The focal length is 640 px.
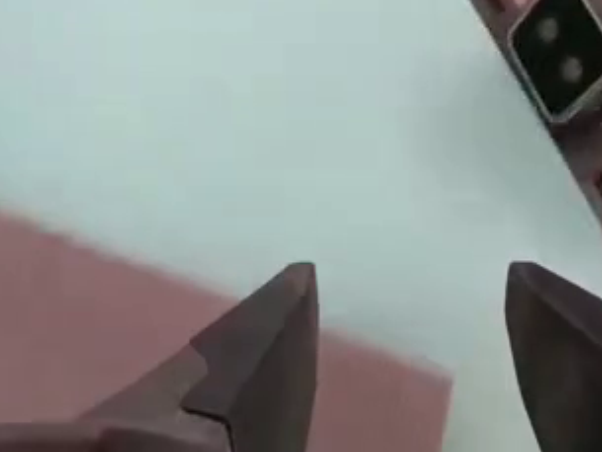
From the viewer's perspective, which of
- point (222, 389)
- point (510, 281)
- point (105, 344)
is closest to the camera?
point (222, 389)

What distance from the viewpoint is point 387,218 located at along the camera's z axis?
0.222 metres

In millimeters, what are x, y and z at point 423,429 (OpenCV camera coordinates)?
(38, 62, 197)

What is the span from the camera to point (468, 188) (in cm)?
23.0

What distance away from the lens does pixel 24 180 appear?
8.17 inches

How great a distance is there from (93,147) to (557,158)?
16.9cm

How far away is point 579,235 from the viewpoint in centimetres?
22.9

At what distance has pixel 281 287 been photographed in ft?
0.313

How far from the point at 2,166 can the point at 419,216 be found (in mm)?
137

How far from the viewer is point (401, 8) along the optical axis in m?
0.256

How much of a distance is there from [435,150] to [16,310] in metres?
0.148

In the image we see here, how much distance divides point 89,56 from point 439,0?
0.141m

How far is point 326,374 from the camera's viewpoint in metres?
0.199

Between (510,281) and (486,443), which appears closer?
(510,281)

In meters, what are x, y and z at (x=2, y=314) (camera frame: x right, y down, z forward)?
(-0.085, 0.025, 0.192)

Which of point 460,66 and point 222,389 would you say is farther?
point 460,66

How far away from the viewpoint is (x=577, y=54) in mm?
214

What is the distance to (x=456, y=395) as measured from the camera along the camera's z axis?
0.665ft

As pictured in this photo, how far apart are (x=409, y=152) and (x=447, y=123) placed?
2.1 centimetres

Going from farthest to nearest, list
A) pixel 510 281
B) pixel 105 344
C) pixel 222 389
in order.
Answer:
pixel 105 344 > pixel 510 281 > pixel 222 389

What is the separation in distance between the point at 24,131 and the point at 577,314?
18.8 cm

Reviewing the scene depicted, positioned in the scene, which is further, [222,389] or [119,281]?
[119,281]

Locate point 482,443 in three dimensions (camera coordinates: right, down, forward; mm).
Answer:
(57, 67, 199)
